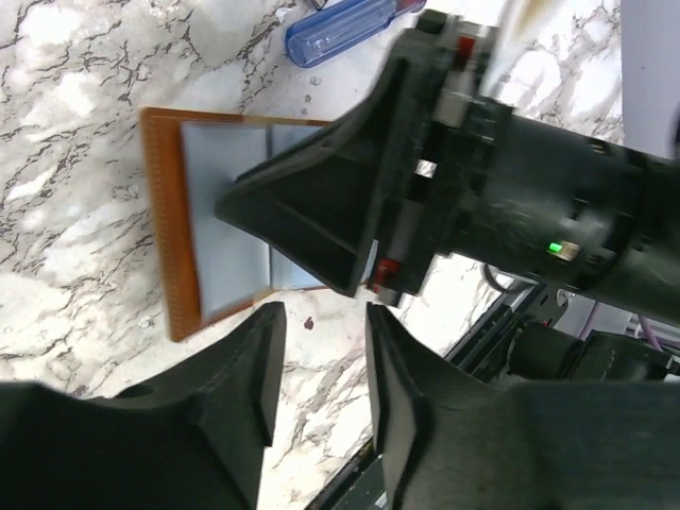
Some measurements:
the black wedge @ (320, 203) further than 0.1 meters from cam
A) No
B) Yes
B
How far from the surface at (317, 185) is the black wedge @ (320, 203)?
0.008 meters.
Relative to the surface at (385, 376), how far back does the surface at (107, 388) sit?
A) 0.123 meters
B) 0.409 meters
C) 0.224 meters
A
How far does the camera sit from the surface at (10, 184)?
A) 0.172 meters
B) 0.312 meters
A
